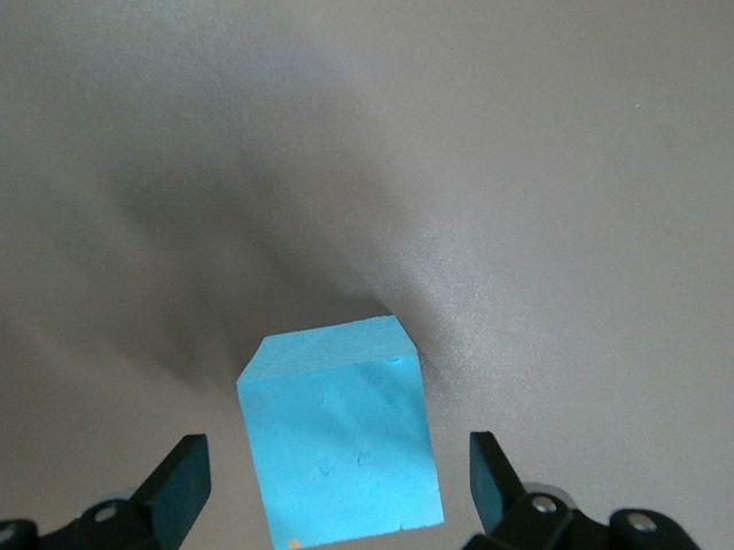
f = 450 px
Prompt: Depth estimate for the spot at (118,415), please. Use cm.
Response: 19.6

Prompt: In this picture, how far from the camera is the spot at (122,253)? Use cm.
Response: 18.8

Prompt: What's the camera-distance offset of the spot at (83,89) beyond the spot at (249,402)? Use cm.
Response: 3.9

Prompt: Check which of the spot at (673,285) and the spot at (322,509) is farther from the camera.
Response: spot at (673,285)

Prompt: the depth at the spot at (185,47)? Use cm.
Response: 18.0

